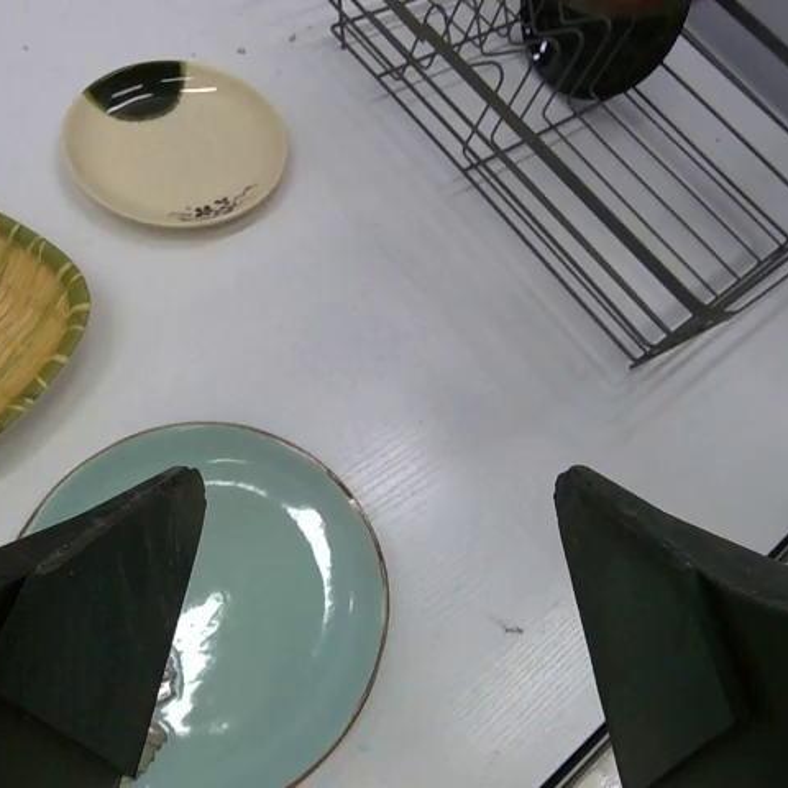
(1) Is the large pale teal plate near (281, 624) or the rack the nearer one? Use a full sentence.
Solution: Checking the large pale teal plate near (281, 624) against the rack, the one with less depth is the large pale teal plate.
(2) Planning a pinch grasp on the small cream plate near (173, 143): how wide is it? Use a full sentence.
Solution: Width-wise, the small cream plate near (173, 143) comes in at 152 mm.
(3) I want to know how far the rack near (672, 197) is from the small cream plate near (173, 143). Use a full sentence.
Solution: The direct distance between the rack near (672, 197) and the small cream plate near (173, 143) works out to 408 mm.
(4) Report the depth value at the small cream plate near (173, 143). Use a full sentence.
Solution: The camera is separated from the small cream plate near (173, 143) by 464 mm.
